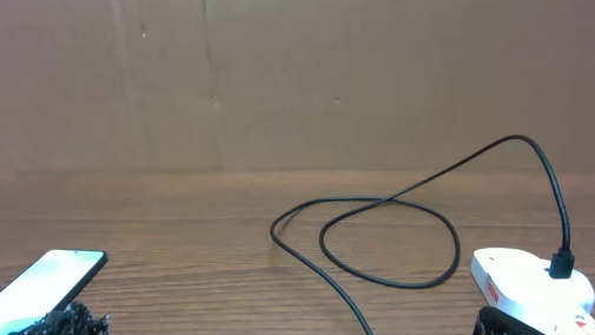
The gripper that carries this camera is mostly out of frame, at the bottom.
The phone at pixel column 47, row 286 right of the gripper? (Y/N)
N.
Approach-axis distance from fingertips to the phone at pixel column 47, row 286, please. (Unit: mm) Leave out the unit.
233
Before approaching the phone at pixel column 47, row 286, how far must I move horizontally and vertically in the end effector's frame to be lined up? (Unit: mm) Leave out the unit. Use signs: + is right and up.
[-245, -181]
